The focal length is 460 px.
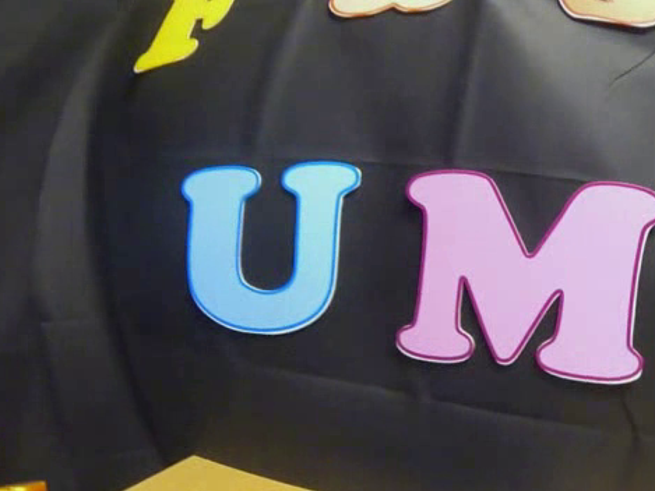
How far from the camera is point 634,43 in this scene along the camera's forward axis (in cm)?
53.0

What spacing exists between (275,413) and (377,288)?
0.316 metres

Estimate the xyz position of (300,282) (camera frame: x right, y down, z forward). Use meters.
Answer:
(-0.042, 0.063, 0.699)

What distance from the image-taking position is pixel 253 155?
2.439 feet

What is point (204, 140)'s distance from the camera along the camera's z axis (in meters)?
0.786

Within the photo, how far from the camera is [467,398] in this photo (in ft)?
1.896

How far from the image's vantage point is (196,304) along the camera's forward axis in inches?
30.56

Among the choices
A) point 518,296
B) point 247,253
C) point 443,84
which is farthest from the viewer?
point 247,253

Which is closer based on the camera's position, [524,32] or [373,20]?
[524,32]

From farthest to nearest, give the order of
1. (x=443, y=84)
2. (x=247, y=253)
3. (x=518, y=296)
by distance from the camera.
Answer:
(x=247, y=253)
(x=443, y=84)
(x=518, y=296)

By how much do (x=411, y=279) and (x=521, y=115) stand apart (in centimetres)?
31.8

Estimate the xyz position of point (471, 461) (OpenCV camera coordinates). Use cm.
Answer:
(20.3, 36.9, 57.4)

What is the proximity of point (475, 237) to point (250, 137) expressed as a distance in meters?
0.426

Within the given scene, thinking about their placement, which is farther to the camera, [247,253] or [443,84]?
[247,253]

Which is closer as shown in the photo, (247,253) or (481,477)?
(481,477)

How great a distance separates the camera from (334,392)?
0.676 metres

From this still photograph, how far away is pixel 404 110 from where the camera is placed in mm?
662

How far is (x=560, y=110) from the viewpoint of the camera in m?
0.559

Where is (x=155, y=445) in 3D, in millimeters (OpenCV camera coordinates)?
(-439, 478, 898)

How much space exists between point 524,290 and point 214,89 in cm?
68.6

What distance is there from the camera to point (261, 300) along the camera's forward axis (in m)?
0.723

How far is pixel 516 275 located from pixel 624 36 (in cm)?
49.6

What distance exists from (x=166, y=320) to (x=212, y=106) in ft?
1.465
